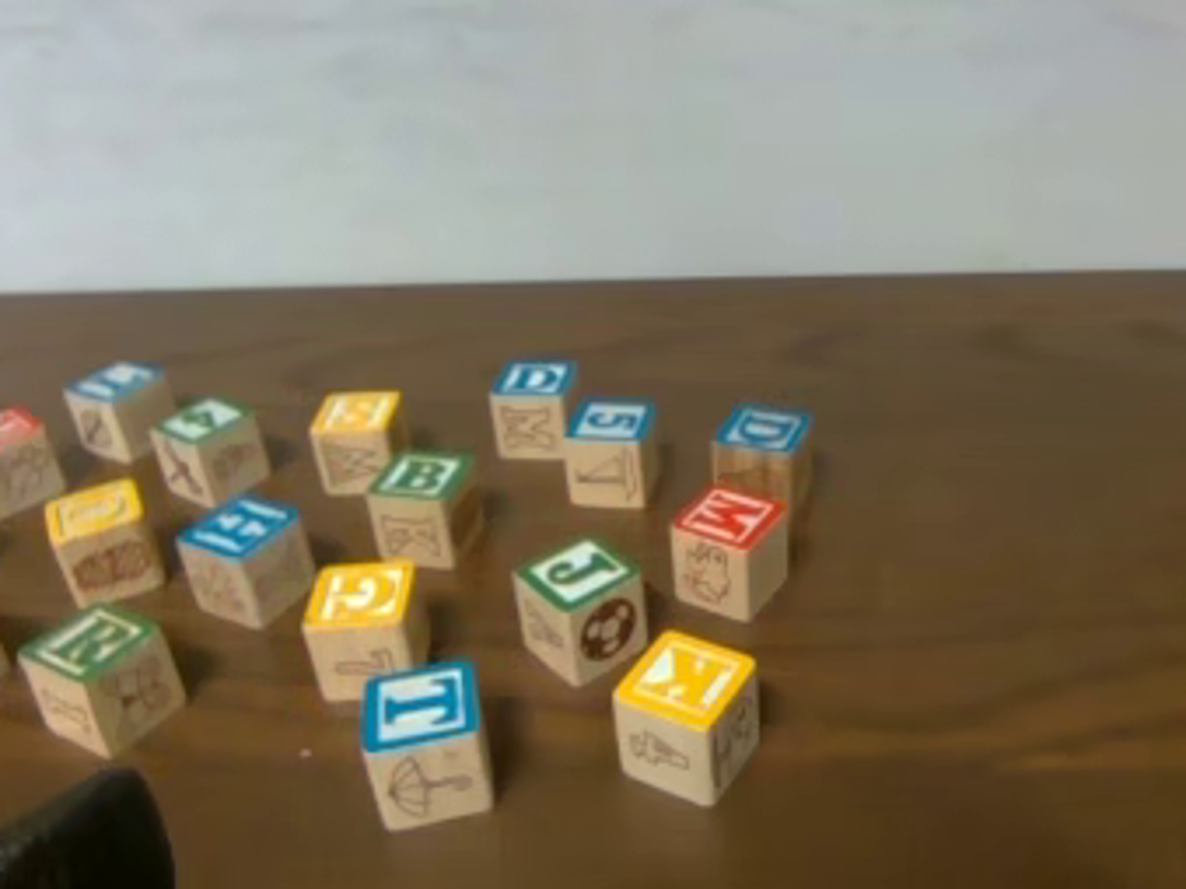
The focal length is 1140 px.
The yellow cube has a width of 0.043 m.
